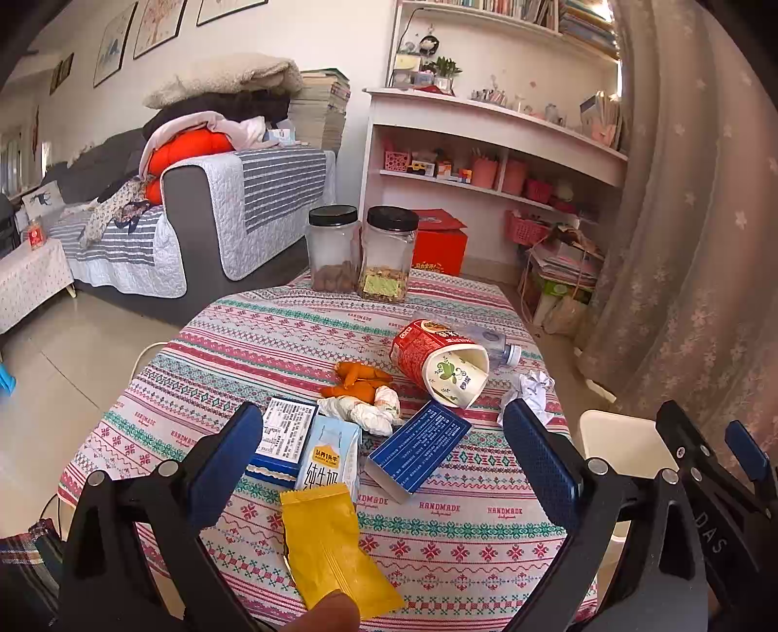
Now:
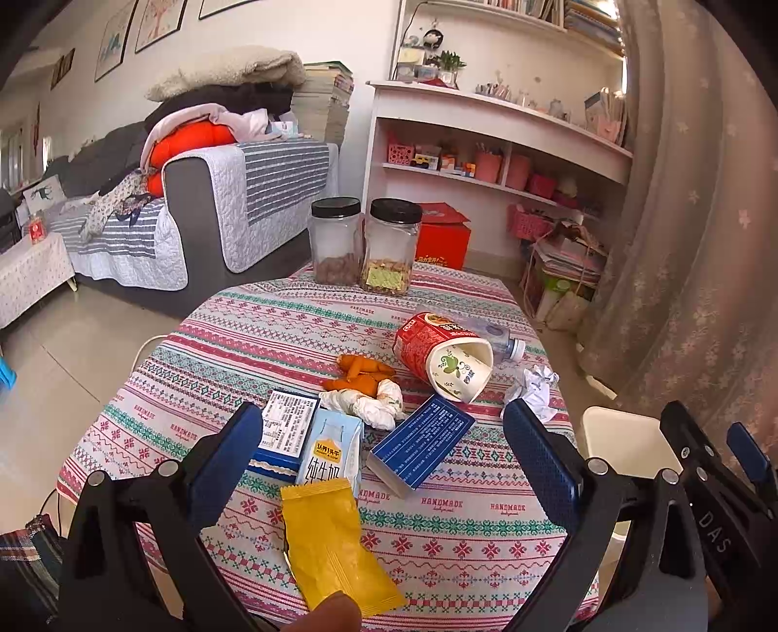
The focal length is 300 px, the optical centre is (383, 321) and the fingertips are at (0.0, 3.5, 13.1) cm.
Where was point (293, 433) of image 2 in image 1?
[292, 439]
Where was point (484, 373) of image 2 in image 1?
[480, 379]
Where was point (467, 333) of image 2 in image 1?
[463, 339]
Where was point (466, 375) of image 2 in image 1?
[462, 381]
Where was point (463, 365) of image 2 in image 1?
[459, 371]
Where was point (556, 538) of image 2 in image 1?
[554, 541]
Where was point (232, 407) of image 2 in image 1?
[231, 413]
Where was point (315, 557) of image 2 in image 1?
[315, 561]
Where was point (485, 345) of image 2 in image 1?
[481, 351]
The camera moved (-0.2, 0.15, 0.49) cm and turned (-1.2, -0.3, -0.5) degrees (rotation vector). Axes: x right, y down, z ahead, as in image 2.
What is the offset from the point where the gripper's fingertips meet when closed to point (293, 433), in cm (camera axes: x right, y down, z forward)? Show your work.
In image 1: (292, 439)
Lens distortion: small
With the camera's turn undone = (292, 439) rotated by (1.2, 0.3, 0.5) degrees = (293, 431)
Parallax in y = 431 - 433 = -2 px, too small to triangulate
Depth by eye ≈ 27.4 cm
Right of the camera ≈ -8.9 cm
Down from the camera ≈ 11.1 cm
From the fingertips = (right, down, depth) - fingertips = (-8.9, 11.1, 27.4) - (0.0, 3.5, 13.1) = (-8.9, 7.6, 14.3) cm
Between the fingers? no
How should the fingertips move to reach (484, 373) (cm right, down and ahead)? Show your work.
In image 1: (480, 379)
Lens distortion: small
With the camera's turn undone = (480, 379) rotated by (1.2, 0.3, 0.5) degrees = (481, 373)
Parallax in x = 481 - 484 = -3 px, too small to triangulate
Depth by eye ≈ 32.8 cm
Right of the camera ≈ 11.7 cm
Down from the camera ≈ 6.0 cm
From the fingertips = (right, down, depth) - fingertips = (11.7, 6.0, 32.8) - (0.0, 3.5, 13.1) = (11.7, 2.5, 19.7) cm
Between the fingers? no
